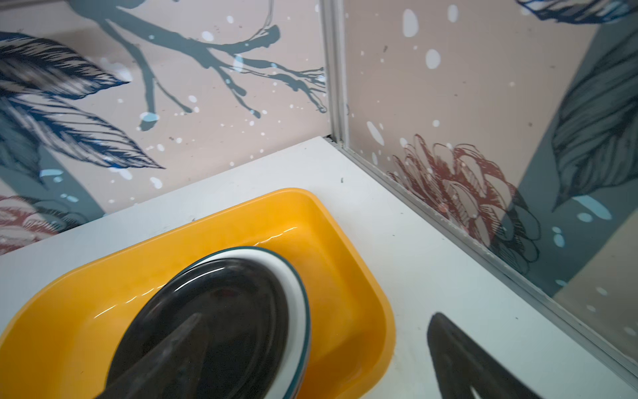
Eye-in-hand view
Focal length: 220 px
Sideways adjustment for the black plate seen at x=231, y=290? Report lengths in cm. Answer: Left: 9.6 centimeters.
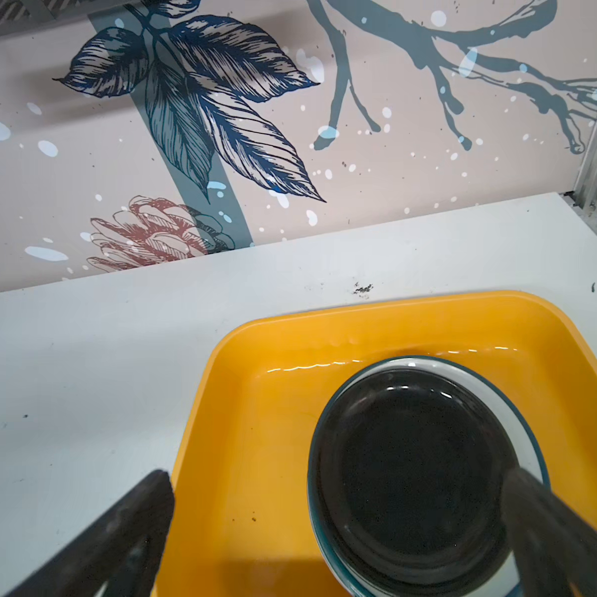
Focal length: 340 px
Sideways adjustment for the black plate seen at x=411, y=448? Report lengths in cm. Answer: Right: 5.9 centimeters.
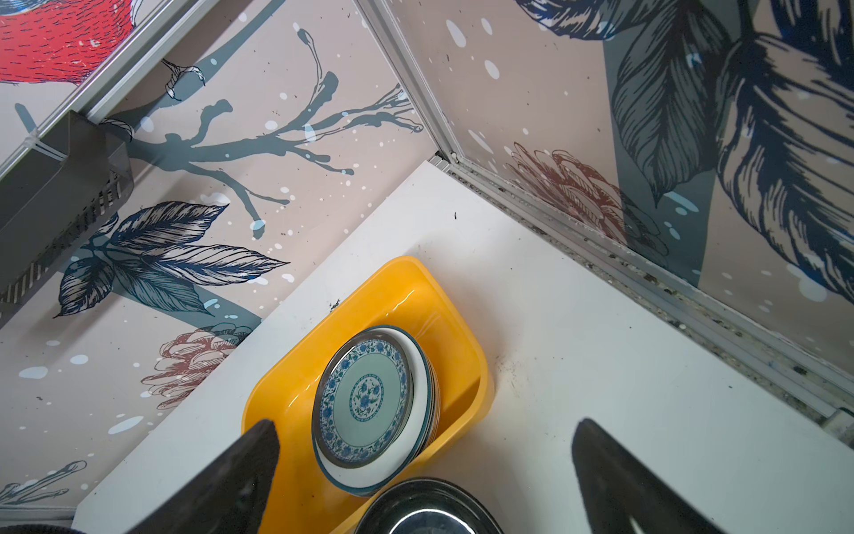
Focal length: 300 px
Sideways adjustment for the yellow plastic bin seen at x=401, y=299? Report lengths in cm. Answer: Left: 4.1 centimeters.
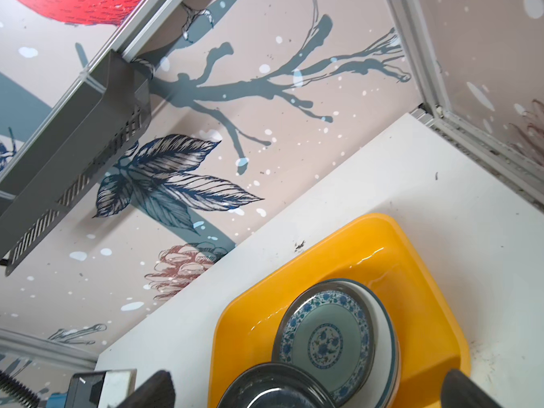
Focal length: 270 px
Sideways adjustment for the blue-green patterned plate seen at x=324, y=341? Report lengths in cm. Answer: Right: 2.0 centimeters.
